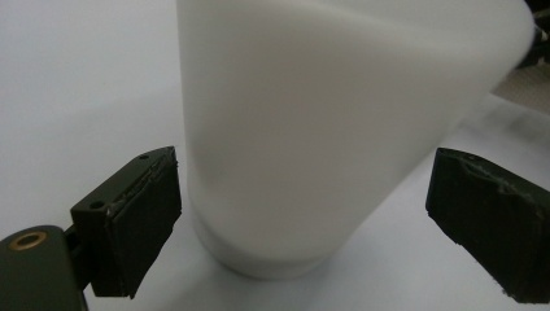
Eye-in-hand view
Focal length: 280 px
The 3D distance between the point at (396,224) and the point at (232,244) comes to 10.3 centimeters.
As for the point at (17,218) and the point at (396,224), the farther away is the point at (396,224).
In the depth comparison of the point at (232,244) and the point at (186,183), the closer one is the point at (232,244).
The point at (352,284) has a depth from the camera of 14.4 centimeters.
